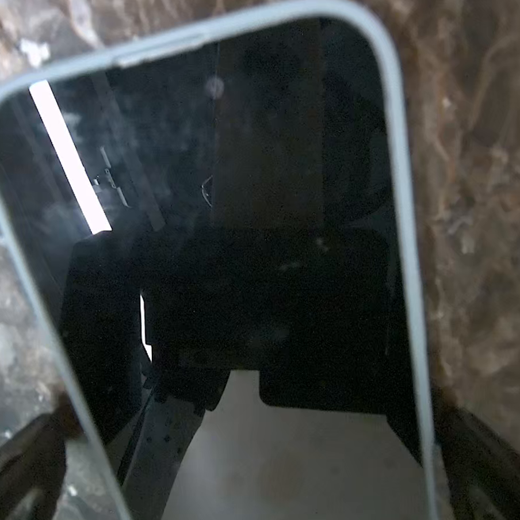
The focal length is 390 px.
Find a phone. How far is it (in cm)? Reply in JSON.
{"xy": [192, 163], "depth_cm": 7.9}
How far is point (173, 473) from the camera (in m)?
0.10
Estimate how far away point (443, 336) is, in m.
0.09
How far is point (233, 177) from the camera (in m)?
0.08
